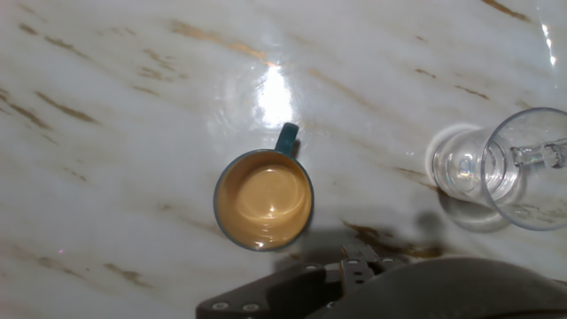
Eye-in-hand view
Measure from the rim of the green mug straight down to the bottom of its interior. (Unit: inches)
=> 4.1 inches
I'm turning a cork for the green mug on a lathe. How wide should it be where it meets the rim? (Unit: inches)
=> 3.0 inches
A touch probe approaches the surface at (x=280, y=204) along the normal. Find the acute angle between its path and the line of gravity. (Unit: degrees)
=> 2°
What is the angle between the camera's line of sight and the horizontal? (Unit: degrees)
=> 89°
